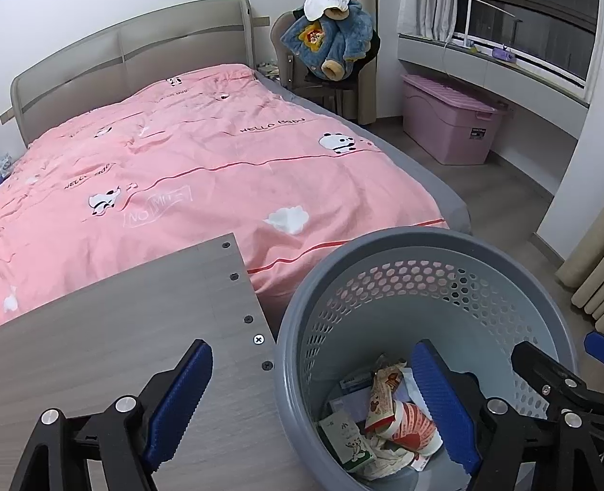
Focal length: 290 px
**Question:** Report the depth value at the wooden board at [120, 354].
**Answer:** The wooden board at [120, 354] sits about 21.5 centimetres away.

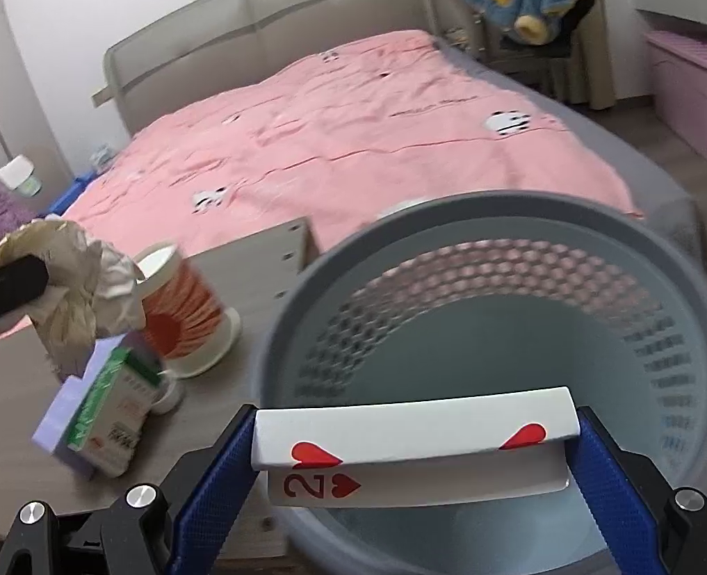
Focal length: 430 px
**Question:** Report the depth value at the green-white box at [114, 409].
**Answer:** The green-white box at [114, 409] sits about 24.0 centimetres away.

